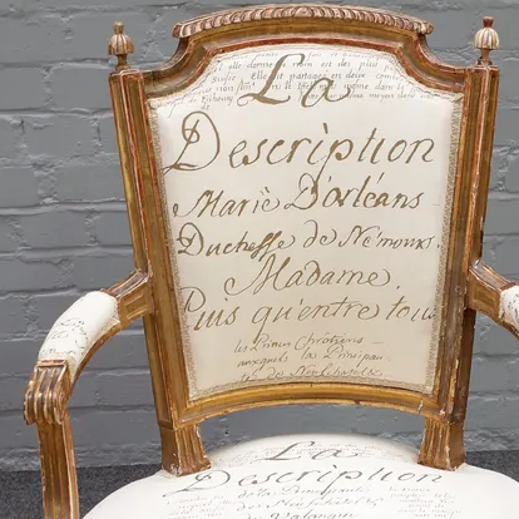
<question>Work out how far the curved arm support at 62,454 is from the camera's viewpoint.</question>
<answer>1.84 m</answer>
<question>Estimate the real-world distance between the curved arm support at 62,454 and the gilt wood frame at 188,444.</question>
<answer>0.29 m</answer>
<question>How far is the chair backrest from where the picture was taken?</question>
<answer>2.08 m</answer>
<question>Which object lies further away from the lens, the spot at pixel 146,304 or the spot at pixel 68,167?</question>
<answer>the spot at pixel 68,167</answer>
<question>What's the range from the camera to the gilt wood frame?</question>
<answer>2.10 m</answer>
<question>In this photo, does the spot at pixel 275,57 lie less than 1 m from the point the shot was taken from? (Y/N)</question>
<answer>N</answer>
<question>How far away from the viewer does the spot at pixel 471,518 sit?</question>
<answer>1.95 m</answer>
